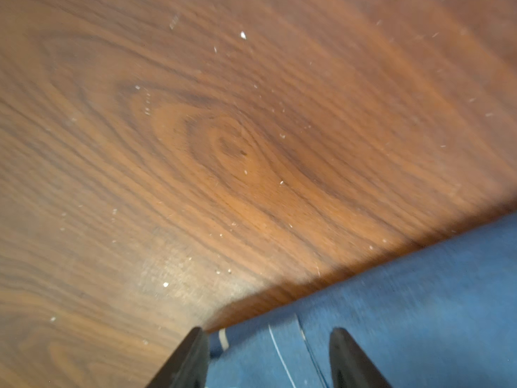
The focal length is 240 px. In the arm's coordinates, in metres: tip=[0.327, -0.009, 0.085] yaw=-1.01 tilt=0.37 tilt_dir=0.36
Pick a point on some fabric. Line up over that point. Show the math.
Fabric: at (482, 312)
Where the gripper would land: (257, 254)
Gap right in the picture ~ 0.147 m
Gap up in the picture ~ -0.033 m
Picture right, in the arm's axes = (cos(yaw), sin(yaw)) = (cos(-1.01), sin(-1.01)) = (0.532, -0.847)
Picture up, in the arm's axes = (-sin(yaw), cos(yaw)) = (0.847, 0.532)
Move = gap right * picture right + gap up * picture up = 0.147 * (0.532, -0.847) + (-0.033) * (0.847, 0.532) = (0.050, -0.142) m
Goal = tip + move = (0.327, -0.009) + (0.050, -0.142) = (0.377, -0.151) m
Distance to move = sqrt(0.050**2 + (-0.142)**2) = 0.151 m
Lined up to begin with (within 0.02 m)? 0.151 >= 0.02, so no
